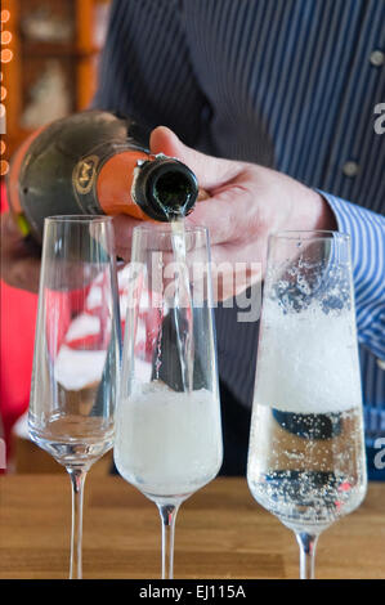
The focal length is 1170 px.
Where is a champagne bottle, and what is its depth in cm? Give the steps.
Pixel: (95, 174)
Edges: (9, 171), (195, 176)
Size in pixels = sqrt((195 - 9)**2 + (176 - 171)**2) = 186 px
Actual size ~ 11.3 cm
Depth = focal length * actual size / size in pixels = 1170 * 11.3 / 186 = 71.1 cm
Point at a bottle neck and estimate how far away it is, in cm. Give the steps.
Pixel: (146, 187)
Edges: (97, 180), (197, 193)
Size in pixels = sqrt((197 - 97)**2 + (193 - 180)**2) = 101 px
Actual size ~ 5.2 cm
Depth = focal length * actual size / size in pixels = 1170 * 5.2 / 101 = 60.2 cm
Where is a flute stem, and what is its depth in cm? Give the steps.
Pixel: (76, 521)
Edges: (75, 578), (77, 467)
Size in pixels = sqrt((77 - 75)**2 + (578 - 467)**2) = 111 px
Actual size ~ 6.0 cm
Depth = focal length * actual size / size in pixels = 1170 * 6.0 / 111 = 63.2 cm
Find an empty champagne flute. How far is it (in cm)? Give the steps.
Pixel: (75, 353)
Edges: (70, 577), (80, 216)
Size in pixels = sqrt((80 - 70)**2 + (577 - 216)**2) = 361 px
Actual size ~ 19.5 cm
Depth = focal length * actual size / size in pixels = 1170 * 19.5 / 361 = 63.2 cm
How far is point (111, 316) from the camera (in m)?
0.636
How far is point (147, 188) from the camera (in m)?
0.589
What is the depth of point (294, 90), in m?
0.924
